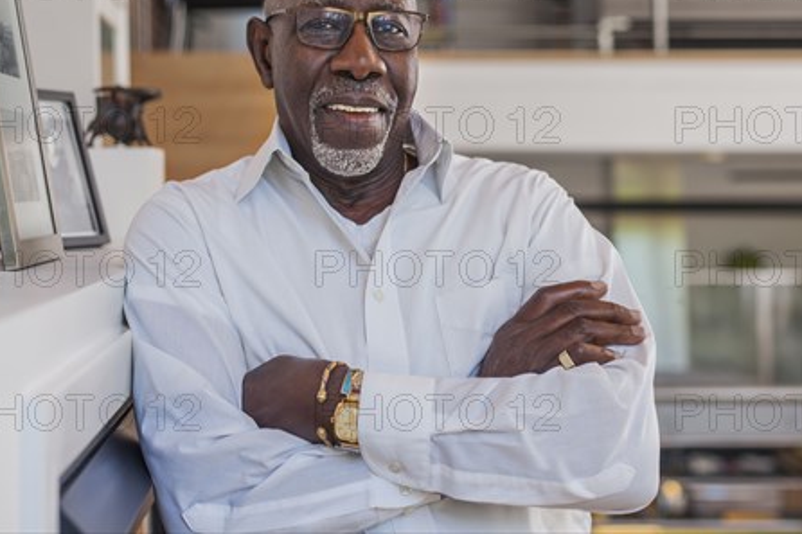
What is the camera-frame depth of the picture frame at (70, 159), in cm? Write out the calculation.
Edges: (50, 89), (86, 248)
Actual size across the line of sight ≈ 25.0 cm
Size in pixels = sqrt((86 - 50)^2 + (248 - 89)^2) = 163 px
Focal length ≈ 1360 px
Depth = focal length * actual size / size in pixels = 1360 * 25.0 / 163 = 208.6 cm
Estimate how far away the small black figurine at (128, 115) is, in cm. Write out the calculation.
Edges: (95, 96), (161, 96)
Actual size across the line of sight ≈ 12.8 cm
Size in pixels = 161 - 95 = 66 px
Depth = focal length * actual size / size in pixels = 1360 * 12.8 / 66 = 263.8 cm
